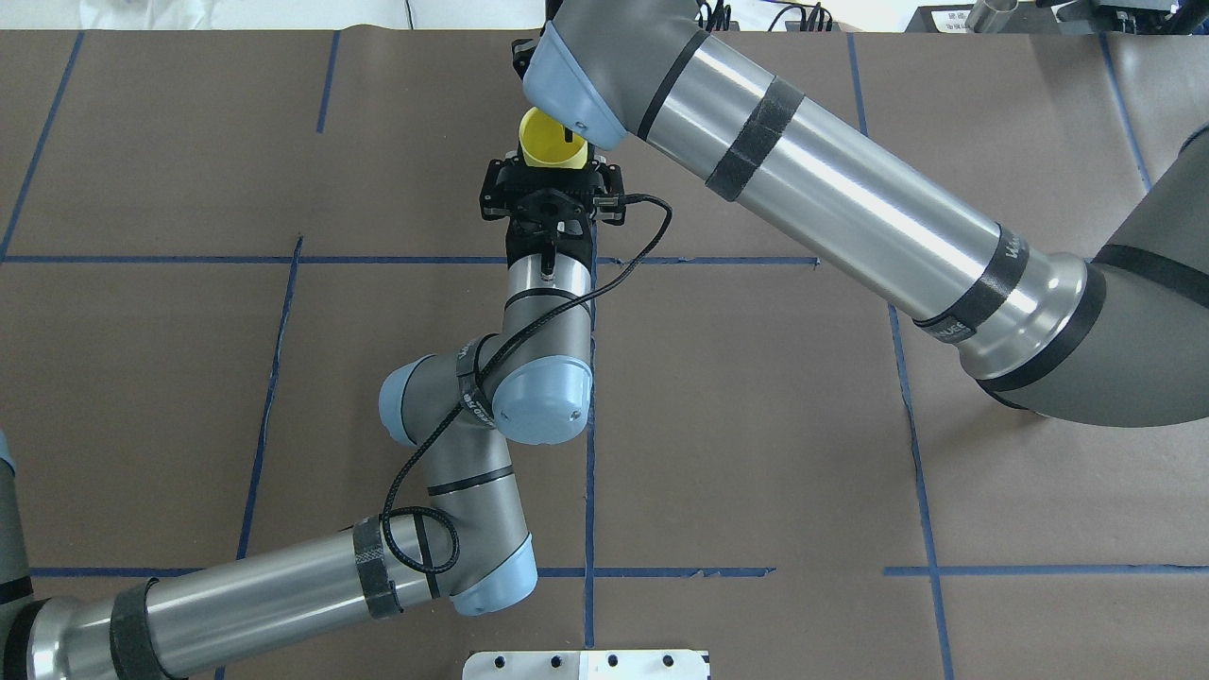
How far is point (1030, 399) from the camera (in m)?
0.412
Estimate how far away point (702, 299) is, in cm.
87.9
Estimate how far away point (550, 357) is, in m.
0.509
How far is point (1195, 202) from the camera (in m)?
0.377
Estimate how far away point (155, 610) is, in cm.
47.9
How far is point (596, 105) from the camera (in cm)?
40.1
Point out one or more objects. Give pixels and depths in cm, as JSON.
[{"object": "yellow plastic cup", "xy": [543, 144], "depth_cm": 63.5}, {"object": "silver metal cup", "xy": [985, 16], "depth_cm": 107.6}]
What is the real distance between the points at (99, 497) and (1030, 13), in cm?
153.2
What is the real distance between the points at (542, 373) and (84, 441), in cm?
66.3
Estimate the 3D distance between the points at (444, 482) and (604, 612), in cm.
29.7
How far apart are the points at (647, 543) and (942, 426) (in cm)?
39.5
